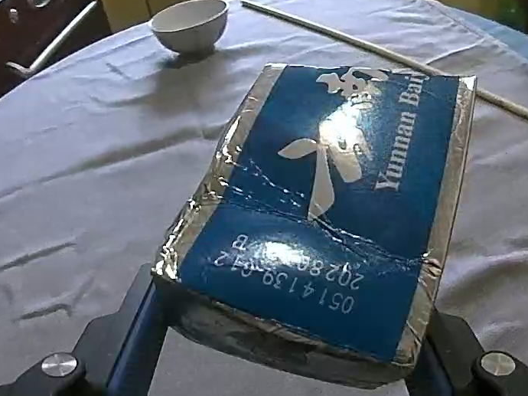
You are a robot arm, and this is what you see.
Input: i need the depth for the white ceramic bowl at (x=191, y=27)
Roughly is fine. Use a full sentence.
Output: Seen from the camera, the white ceramic bowl at (x=191, y=27) lies at a depth of 60 centimetres.
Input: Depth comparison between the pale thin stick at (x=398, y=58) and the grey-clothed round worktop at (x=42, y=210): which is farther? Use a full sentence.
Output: Given the pale thin stick at (x=398, y=58) and the grey-clothed round worktop at (x=42, y=210), the farther one from the lens is the pale thin stick.
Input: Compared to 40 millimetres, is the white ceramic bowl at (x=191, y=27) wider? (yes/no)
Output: yes
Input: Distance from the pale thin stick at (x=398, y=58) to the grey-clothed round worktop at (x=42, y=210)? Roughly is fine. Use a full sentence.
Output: The real-world distance between the grey-clothed round worktop at (x=42, y=210) and the pale thin stick at (x=398, y=58) is approximately 44 centimetres.
